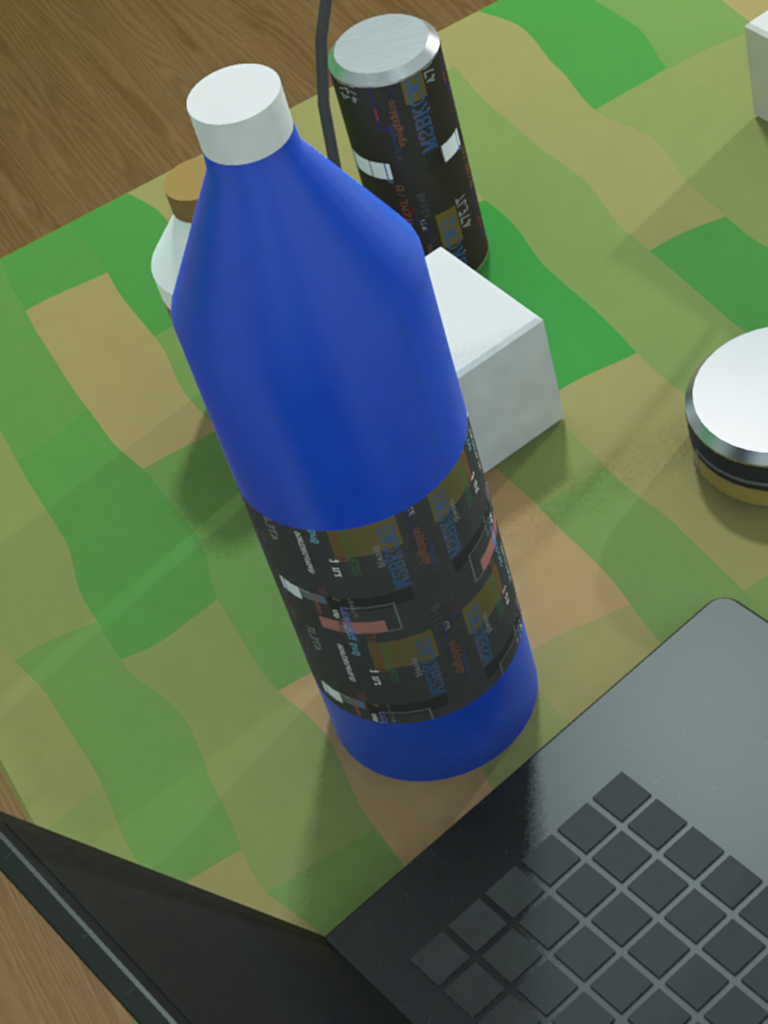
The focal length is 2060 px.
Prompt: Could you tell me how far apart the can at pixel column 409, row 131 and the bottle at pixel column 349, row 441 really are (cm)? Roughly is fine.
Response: 31

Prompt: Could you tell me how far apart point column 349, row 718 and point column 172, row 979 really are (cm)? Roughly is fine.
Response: 24

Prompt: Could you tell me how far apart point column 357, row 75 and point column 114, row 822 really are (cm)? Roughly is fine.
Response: 35

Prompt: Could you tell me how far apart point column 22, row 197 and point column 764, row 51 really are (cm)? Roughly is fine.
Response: 170

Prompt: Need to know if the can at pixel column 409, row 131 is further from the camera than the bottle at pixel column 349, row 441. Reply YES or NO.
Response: YES

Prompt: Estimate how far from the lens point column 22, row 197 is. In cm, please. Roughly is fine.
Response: 258

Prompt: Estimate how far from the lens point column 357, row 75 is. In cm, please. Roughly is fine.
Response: 94

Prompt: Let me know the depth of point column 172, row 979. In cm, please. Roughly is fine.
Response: 59

